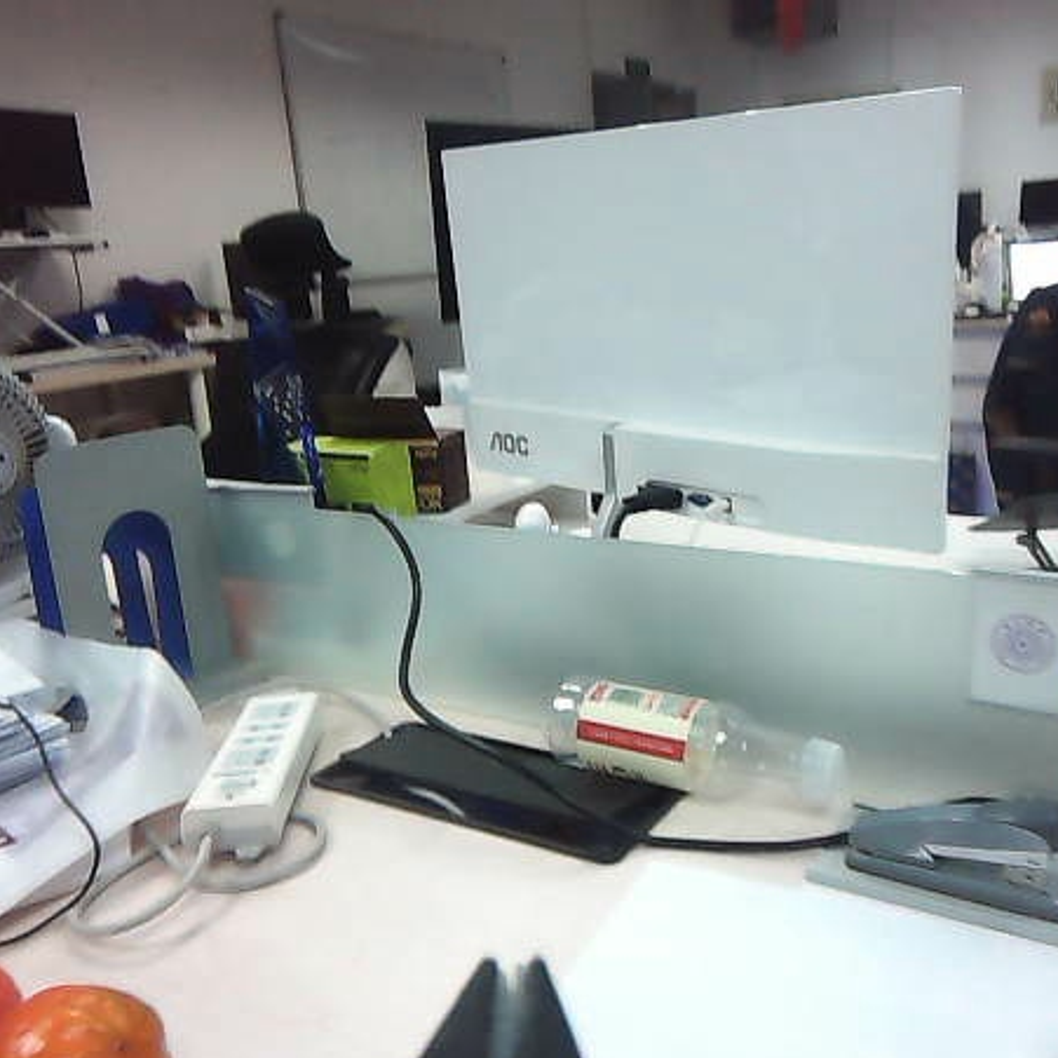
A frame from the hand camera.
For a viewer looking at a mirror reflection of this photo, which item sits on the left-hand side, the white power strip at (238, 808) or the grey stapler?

The grey stapler.

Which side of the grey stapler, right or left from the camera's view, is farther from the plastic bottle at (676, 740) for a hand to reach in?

Right.

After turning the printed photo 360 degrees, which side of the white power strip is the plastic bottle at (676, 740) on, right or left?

Right.

